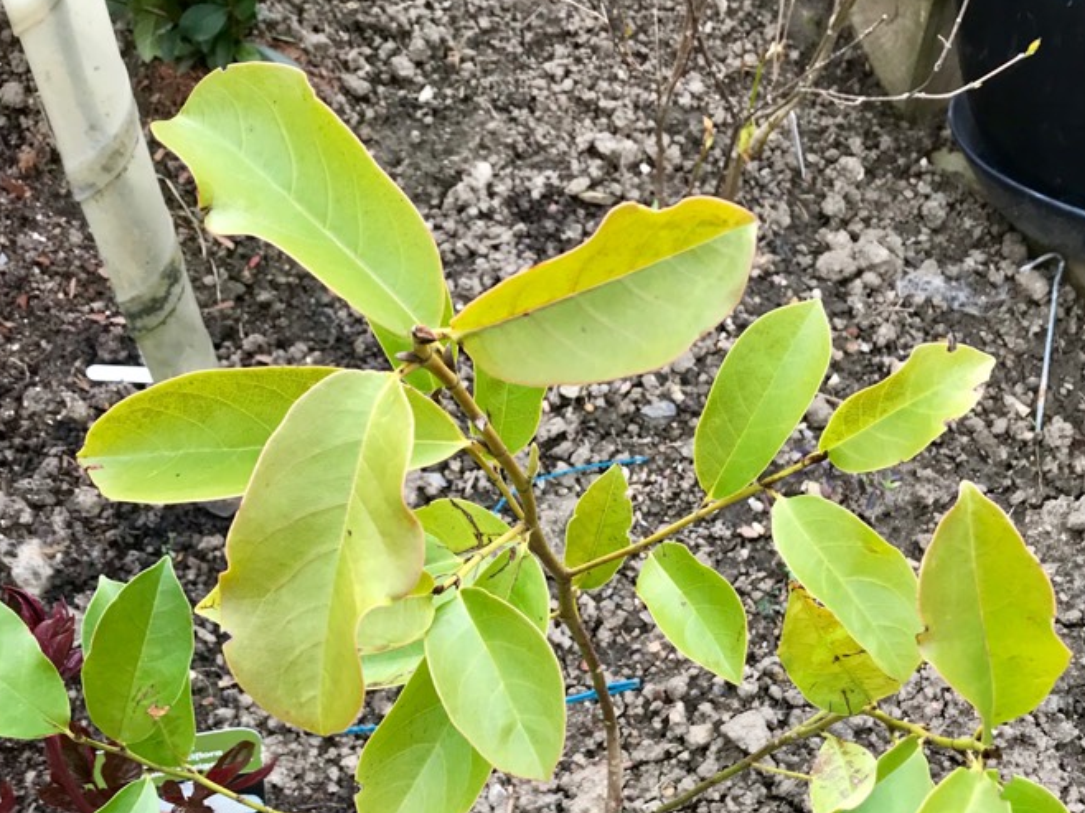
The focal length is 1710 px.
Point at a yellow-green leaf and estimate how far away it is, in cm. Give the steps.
Pixel: (220, 434)
Opposite edges: (78, 454), (441, 408)
Size in pixels = sqrt((441 - 78)**2 + (454 - 408)**2) = 366 px
Actual size ~ 13.8 cm
Distance = focal length * actual size / size in pixels = 1710 * 13.8 / 366 = 64.5 cm
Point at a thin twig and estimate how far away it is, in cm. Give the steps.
Pixel: (699, 513)
Opposite edges: (574, 576), (825, 454)
Size in pixels = sqrt((825 - 574)**2 + (576 - 454)**2) = 279 px
Actual size ~ 11.9 cm
Distance = focal length * actual size / size in pixels = 1710 * 11.9 / 279 = 72.9 cm
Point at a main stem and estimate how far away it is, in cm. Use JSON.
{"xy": [566, 602], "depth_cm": 74.8}
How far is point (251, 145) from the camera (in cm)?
60.1
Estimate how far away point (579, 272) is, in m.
0.56
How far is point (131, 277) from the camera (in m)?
1.00
